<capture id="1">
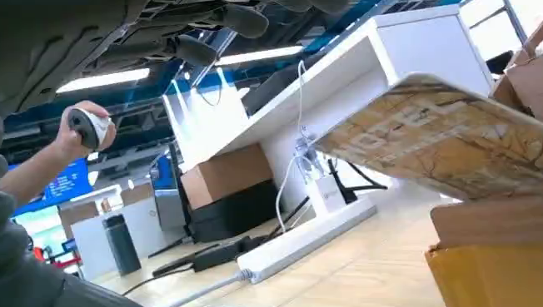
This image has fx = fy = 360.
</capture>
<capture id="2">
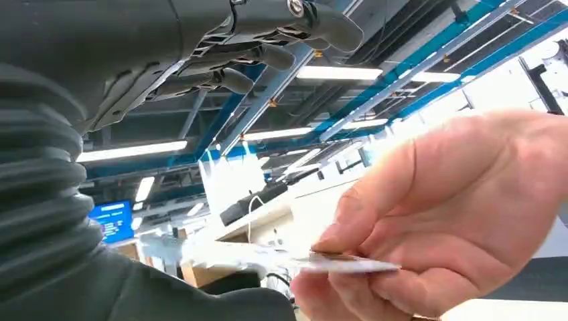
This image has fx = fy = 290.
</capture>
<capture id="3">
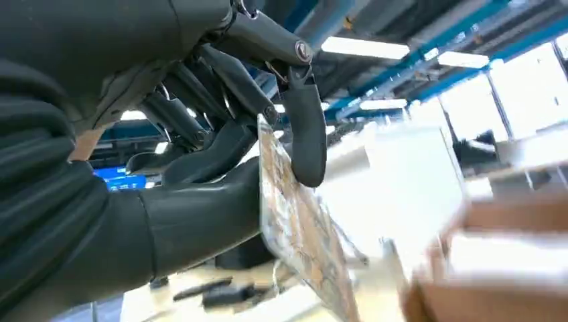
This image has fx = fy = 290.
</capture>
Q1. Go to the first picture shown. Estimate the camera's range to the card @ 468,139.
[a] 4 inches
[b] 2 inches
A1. [a]

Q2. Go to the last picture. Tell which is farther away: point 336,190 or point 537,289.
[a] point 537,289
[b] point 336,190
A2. [b]

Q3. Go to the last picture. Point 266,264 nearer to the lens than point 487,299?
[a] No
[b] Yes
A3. [a]

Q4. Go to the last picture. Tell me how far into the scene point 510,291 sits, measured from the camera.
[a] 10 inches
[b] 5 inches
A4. [b]

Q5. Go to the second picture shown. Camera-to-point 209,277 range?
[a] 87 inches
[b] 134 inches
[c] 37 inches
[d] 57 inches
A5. [c]

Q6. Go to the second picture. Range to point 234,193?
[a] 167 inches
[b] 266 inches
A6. [a]

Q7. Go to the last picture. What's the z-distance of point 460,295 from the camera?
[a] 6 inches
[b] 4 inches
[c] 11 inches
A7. [a]

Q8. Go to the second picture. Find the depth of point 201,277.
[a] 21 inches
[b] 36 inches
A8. [b]

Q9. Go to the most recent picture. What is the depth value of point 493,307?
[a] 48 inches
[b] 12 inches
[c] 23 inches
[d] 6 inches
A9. [d]

